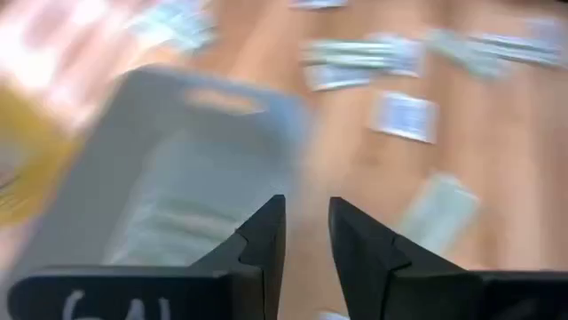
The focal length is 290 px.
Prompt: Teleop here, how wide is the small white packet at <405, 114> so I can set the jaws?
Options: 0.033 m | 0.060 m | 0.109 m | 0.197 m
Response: 0.060 m

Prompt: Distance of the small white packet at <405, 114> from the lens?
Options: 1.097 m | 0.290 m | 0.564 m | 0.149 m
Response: 0.290 m

